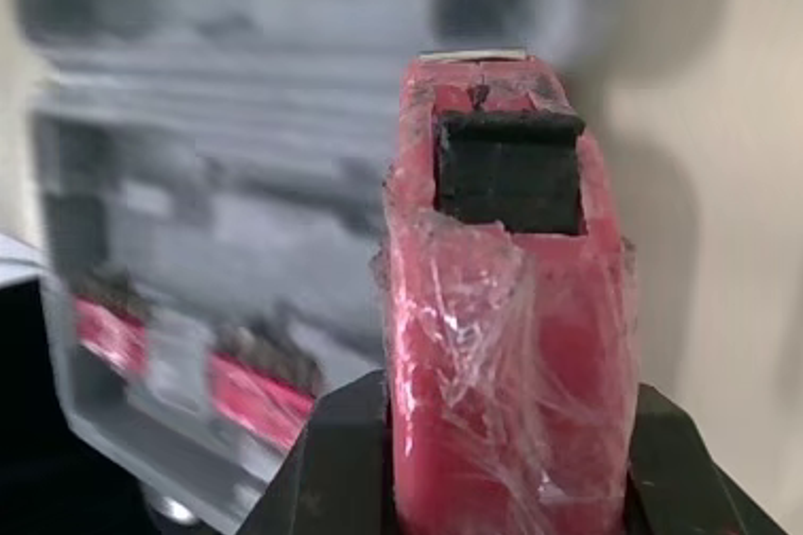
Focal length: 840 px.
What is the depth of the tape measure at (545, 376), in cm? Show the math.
Physical size: about 1.9 cm
Endpoints: (389, 385), (635, 371)
Apparent size = sqrt((635 - 389)^2 + (385 - 371)^2) = 246 px
Distance from the camera = focal length * physical size / apparent size = 840 * 1.9 / 246 = 6.5 cm
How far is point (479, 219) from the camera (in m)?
0.066
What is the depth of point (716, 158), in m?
0.135
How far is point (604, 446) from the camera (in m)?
0.063
